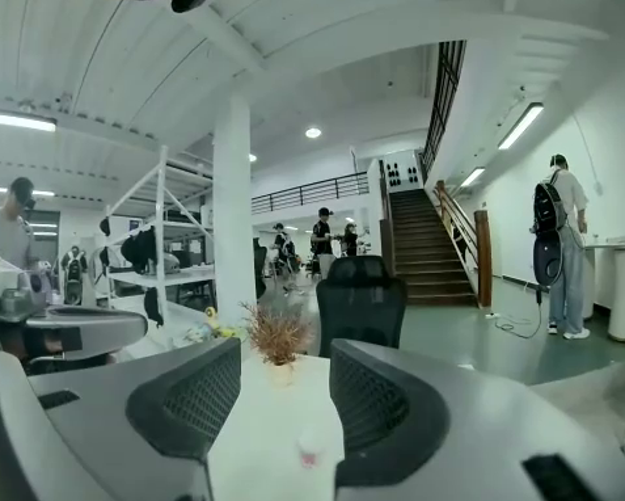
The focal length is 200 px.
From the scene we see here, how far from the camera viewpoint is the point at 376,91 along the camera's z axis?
14.424 ft

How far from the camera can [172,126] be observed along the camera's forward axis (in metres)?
1.788

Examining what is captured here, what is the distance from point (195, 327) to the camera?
3.562 ft

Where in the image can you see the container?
(308, 451)

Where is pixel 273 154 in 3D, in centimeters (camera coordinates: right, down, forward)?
(-141.5, -360.3, 679.9)

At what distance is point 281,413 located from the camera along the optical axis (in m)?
0.432

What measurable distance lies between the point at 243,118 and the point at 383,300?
1.815 m

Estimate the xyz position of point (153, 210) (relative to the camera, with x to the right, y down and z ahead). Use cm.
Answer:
(-194.9, -48.7, 196.5)

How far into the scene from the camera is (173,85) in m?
1.245

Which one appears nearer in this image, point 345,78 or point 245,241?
point 245,241

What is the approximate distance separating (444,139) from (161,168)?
4.099m

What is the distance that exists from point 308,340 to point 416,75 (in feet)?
20.645

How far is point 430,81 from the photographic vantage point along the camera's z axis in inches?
155.52

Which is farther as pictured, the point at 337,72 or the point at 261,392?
the point at 337,72

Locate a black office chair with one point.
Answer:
(359,290)

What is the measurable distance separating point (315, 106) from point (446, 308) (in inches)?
222.68

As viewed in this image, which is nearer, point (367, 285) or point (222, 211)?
point (367, 285)

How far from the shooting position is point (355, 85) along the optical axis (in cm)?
419.4

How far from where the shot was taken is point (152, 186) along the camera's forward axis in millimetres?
1317
